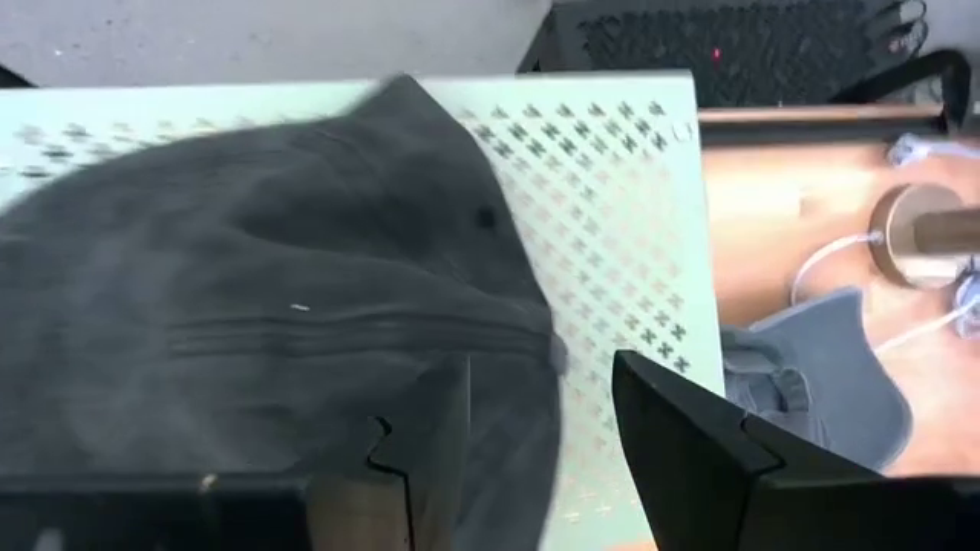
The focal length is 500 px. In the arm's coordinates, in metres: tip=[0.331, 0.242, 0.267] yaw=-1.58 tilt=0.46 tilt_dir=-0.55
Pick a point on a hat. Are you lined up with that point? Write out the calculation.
Hat: pixel (253, 270)
Spot straight below the gripper: (464, 339)
Offset right in the picture ~ -0.078 m
Offset up in the picture ~ 0.026 m
Picture right, in the arm's axes = (cos(yaw), sin(yaw)) = (cos(-1.58), sin(-1.58)) = (-0.009, -1.000)
Picture up, in the arm's axes = (-sin(yaw), cos(yaw)) = (1.000, -0.009)
Move = offset right * picture right + offset up * picture up = -0.078 * (-0.009, -1.000) + 0.026 * (1.000, -0.009) = (0.027, 0.078) m
Goal = tip + move = (0.331, 0.242) + (0.027, 0.078) = (0.358, 0.320) m
Distance to move = sqrt(0.027**2 + 0.078**2) = 0.083 m
Lined up (within 0.02 m)? 0.083 >= 0.02, so no
